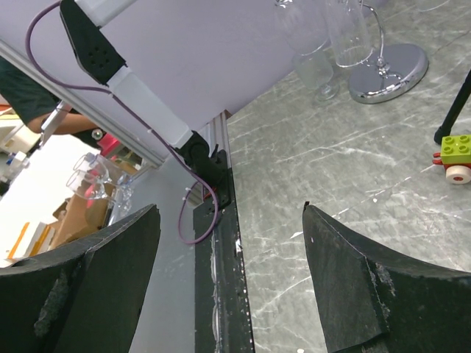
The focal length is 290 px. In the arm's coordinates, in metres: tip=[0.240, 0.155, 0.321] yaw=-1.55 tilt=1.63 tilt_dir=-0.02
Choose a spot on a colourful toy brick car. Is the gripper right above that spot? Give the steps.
Colourful toy brick car: at (453, 156)
Spot straight below the gripper: (394, 345)
Offset right in the image ~ 0.150 m
Offset up in the image ~ 0.182 m
Image right, in the arm's axes = (cos(yaw), sin(yaw)) = (cos(-1.55), sin(-1.55)) = (0.021, -1.000)
Image up, in the arm's axes = (-sin(yaw), cos(yaw)) = (1.000, 0.021)
Move = offset right * image right + offset up * image up = 0.150 * (0.021, -1.000) + 0.182 * (1.000, 0.021) = (0.185, -0.146) m
Goal = tip + move = (0.240, 0.155) + (0.185, -0.146) = (0.425, 0.009) m
Length of the move = sqrt(0.185**2 + (-0.146)**2) = 0.236 m
Lined up (within 0.02 m)? 0.236 >= 0.02, so no
